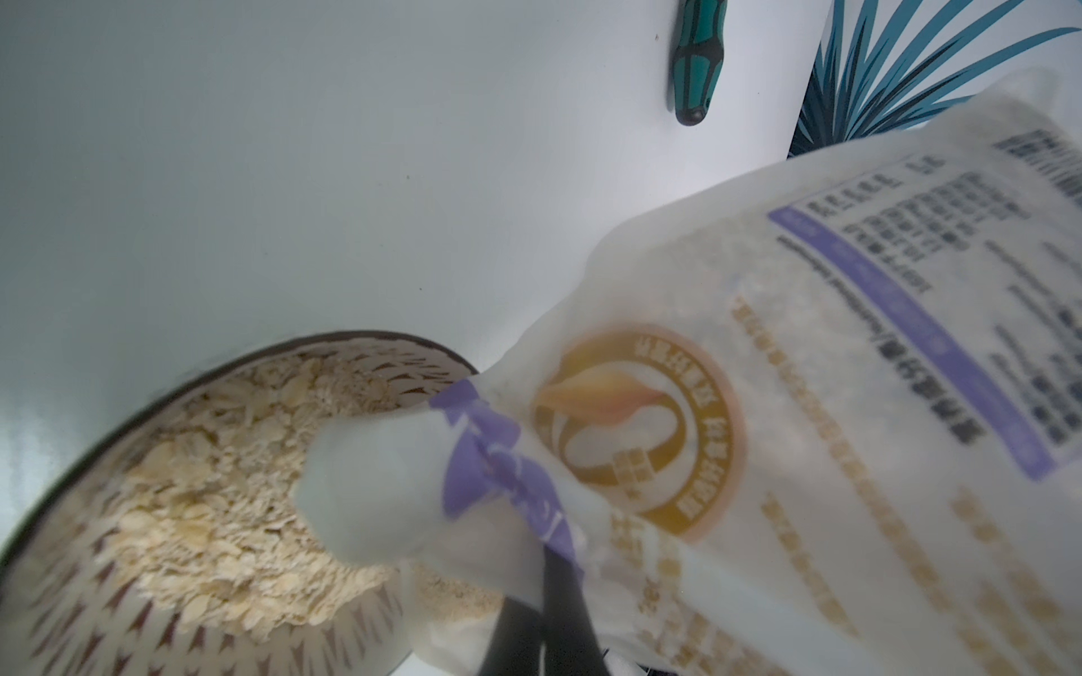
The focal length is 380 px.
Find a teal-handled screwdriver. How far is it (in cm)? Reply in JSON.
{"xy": [700, 50], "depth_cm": 23.4}
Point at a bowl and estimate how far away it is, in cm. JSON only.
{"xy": [118, 625], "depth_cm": 9.0}
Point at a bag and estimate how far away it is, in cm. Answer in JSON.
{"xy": [836, 367], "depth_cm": 6.5}
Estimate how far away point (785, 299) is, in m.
0.071
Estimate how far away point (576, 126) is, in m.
0.200
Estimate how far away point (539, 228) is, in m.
0.200
